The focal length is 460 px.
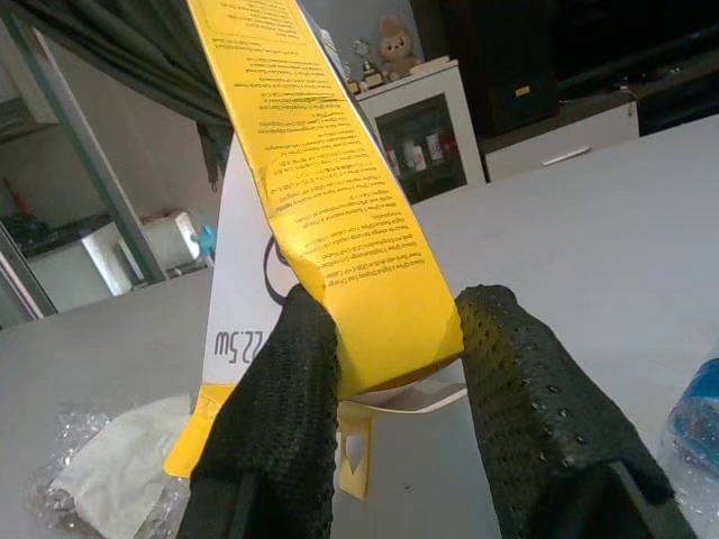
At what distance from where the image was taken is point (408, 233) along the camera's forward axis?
116 mm

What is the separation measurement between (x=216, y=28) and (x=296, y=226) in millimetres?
69

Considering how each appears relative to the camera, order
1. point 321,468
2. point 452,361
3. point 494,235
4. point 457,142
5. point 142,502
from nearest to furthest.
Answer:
point 321,468 < point 452,361 < point 142,502 < point 494,235 < point 457,142

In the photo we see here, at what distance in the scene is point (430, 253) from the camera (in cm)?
11.4

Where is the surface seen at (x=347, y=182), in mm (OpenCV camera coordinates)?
(-4, -23, 122)

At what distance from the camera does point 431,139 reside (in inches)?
51.58

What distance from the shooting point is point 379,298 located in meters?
0.10

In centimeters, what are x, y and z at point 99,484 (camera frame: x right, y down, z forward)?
(-13.5, 11.1, 23.2)

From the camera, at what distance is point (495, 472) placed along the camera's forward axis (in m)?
0.07

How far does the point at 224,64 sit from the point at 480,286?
0.311ft

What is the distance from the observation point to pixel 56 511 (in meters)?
0.26

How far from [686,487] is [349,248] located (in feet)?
0.54

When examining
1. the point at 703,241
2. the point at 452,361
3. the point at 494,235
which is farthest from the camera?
the point at 494,235

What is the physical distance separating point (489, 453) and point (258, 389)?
41mm

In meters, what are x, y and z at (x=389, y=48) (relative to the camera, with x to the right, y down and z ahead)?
(0.082, -0.675, 1.388)

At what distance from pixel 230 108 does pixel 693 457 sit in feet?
0.64

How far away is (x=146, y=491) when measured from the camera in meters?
0.24

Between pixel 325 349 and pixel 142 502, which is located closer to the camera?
pixel 325 349

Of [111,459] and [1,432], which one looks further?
[1,432]

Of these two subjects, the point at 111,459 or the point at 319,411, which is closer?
the point at 319,411

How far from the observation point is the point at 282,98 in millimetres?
133

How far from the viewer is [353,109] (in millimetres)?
141
